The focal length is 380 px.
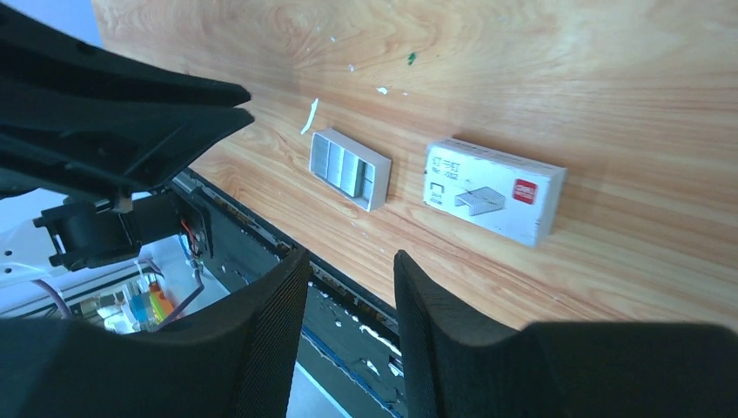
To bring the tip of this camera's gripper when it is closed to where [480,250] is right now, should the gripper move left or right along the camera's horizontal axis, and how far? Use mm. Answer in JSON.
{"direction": "right", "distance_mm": 62}

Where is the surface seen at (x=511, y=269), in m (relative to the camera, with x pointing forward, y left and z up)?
(0.174, -0.068, -0.029)

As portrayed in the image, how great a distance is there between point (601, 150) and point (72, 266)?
1.670ft

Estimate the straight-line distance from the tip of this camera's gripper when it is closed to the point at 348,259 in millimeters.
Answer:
122

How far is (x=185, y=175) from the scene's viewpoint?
487 millimetres

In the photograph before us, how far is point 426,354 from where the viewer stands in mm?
67

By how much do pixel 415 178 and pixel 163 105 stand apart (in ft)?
0.455

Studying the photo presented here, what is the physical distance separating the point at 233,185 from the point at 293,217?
0.109 meters

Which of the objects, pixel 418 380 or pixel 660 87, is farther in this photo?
pixel 660 87

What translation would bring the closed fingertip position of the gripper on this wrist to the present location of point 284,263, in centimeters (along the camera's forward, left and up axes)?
(-2.5, 2.1, 0.1)

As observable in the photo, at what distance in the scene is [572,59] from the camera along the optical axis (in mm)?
130

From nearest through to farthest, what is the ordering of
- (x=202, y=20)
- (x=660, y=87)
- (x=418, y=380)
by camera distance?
1. (x=418, y=380)
2. (x=660, y=87)
3. (x=202, y=20)

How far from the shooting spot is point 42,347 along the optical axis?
3.2 cm

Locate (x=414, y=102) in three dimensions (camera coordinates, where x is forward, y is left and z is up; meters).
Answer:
(0.185, -0.024, 0.052)

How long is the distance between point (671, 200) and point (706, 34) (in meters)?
0.050

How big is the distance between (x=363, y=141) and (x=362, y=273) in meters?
0.095

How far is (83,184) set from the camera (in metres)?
0.208

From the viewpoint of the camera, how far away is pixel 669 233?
12.4 cm

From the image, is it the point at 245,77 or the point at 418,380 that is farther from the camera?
the point at 245,77

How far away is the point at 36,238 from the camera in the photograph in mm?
403

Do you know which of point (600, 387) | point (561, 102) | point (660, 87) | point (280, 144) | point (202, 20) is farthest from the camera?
point (202, 20)

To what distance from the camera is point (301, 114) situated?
0.258 metres

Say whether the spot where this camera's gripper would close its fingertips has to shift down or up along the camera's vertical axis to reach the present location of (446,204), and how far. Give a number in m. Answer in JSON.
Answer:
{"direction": "up", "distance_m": 0.021}

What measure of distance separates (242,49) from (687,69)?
275 millimetres

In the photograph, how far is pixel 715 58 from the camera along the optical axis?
10.5 cm

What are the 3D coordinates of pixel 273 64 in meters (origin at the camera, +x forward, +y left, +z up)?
(0.265, 0.065, 0.100)

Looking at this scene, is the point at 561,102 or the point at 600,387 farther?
the point at 561,102
